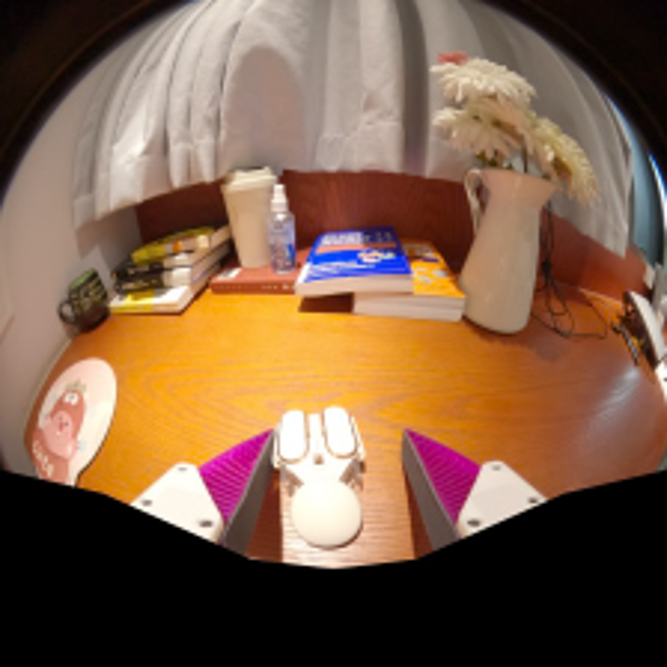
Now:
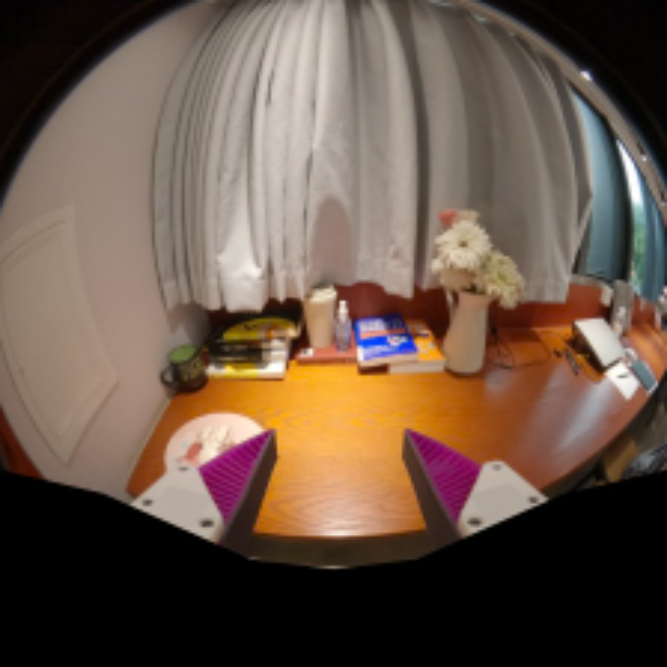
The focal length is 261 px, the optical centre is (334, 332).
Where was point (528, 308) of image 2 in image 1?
[579, 259]
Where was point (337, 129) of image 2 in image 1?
out of view
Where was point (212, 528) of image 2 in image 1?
on the gripper
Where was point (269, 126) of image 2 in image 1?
out of view
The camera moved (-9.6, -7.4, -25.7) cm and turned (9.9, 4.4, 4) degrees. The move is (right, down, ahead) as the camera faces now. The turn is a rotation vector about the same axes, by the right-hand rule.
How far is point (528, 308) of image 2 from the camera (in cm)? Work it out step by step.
In image 1: (579, 259)
Lens distortion: too large to triangulate
Depth ≈ 77.3 cm
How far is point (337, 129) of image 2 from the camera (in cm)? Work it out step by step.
In image 1: out of view, so can't triangulate
Depth ≈ 43.2 cm
